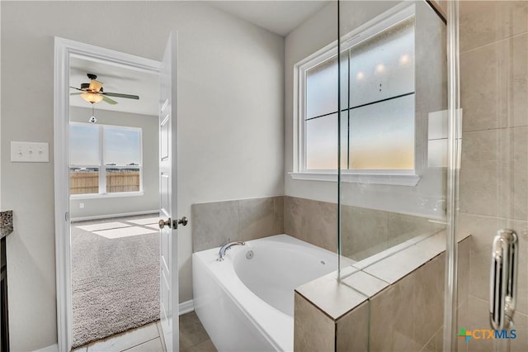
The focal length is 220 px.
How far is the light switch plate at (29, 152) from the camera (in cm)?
132.2
